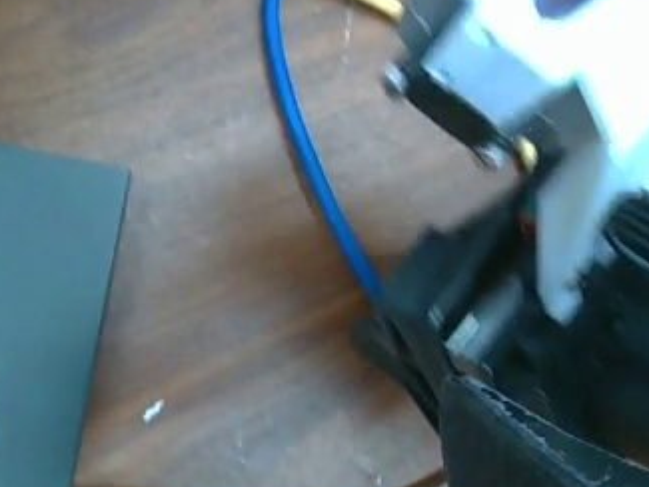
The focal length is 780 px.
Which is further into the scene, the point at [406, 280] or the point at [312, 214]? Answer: point at [312, 214]
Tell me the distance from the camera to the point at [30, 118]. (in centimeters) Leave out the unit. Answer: 26.3
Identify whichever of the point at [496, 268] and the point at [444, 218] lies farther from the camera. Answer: point at [444, 218]
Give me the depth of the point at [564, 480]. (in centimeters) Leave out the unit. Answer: 9.5
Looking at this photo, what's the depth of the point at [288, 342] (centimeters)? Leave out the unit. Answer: 28.1
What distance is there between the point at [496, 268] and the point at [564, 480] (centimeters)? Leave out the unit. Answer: 7.8
